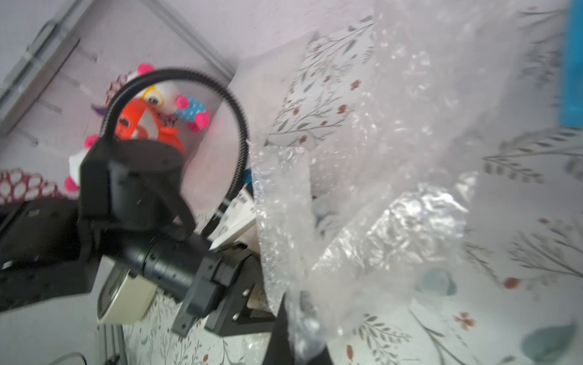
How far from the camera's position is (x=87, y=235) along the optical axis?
18.0 cm

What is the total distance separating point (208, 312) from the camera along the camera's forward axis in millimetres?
178

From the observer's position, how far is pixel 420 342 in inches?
6.35

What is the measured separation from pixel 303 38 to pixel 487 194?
476 mm

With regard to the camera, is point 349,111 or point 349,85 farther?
point 349,85

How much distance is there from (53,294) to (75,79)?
0.58m

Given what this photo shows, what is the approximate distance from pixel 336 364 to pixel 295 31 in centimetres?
57.8

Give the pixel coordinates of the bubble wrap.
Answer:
(376, 210)

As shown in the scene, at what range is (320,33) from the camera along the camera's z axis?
0.47 metres

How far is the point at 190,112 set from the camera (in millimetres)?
626

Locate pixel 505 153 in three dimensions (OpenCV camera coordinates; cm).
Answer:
(17.3, -2.2, 17.2)

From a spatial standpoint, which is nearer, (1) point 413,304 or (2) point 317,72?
(1) point 413,304

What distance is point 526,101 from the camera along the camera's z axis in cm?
17.6

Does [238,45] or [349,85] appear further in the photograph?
[238,45]

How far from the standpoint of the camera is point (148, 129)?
0.55 meters

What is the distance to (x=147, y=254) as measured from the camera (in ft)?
0.65

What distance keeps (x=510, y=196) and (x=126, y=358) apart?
0.67m

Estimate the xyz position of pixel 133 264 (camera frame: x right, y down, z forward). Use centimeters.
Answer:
(-14.2, 6.9, 20.1)
